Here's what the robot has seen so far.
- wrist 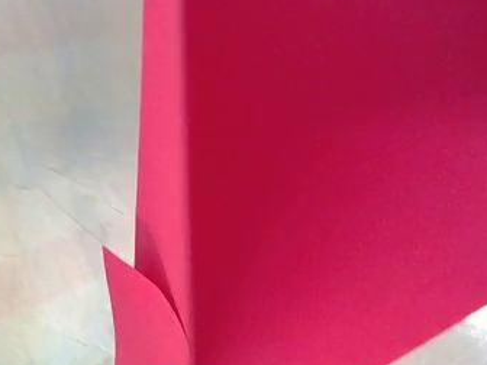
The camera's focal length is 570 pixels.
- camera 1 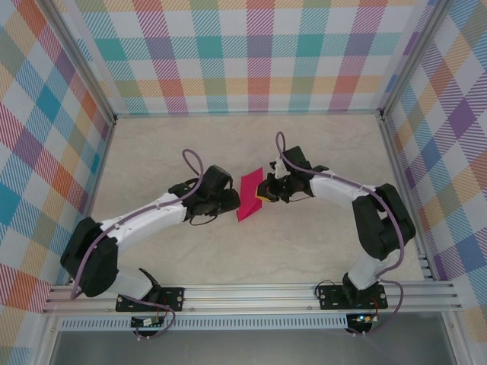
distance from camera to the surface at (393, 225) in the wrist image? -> 4.5 inches
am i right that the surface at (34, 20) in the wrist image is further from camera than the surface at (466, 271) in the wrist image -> Yep
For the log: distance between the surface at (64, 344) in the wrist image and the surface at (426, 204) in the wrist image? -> 10.9 inches
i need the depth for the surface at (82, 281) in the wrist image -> 11.5 inches
